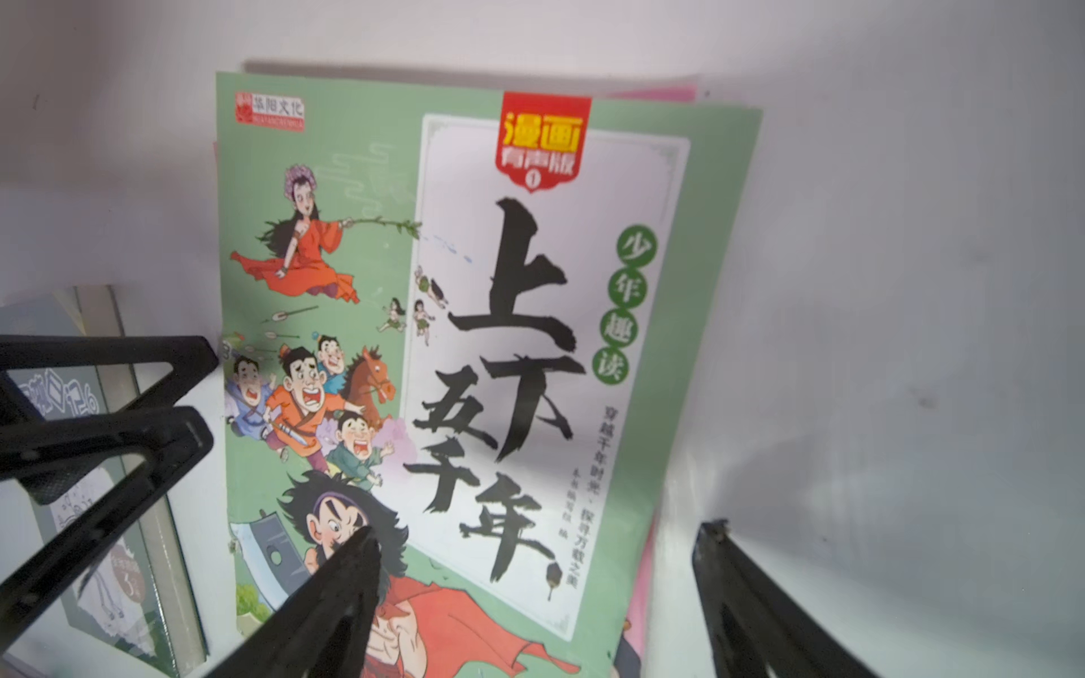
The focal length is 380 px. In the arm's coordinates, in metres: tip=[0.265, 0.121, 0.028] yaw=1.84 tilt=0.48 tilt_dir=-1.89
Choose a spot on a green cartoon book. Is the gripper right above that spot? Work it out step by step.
Green cartoon book: at (472, 252)
Where the gripper would land: (562, 500)
Offset right in the image ≈ -0.028 m
Offset up in the image ≈ 0.067 m
Image right, in the arm's axes = (cos(yaw), sin(yaw)) = (cos(1.84), sin(1.84)) = (-0.266, 0.964)
Image up, in the arm's axes = (-sin(yaw), cos(yaw)) = (-0.964, -0.266)
Move = offset right × image right + offset up × image up = -0.028 × (-0.266, 0.964) + 0.067 × (-0.964, -0.266) = (-0.057, -0.045) m
Target = tip + move = (0.265, 0.121) + (-0.057, -0.045) = (0.208, 0.076) m
Length of the move = √((-0.057)² + (-0.045)²) = 0.073 m
Lined up (within 0.02 m)? 0.073 ≥ 0.02, so no
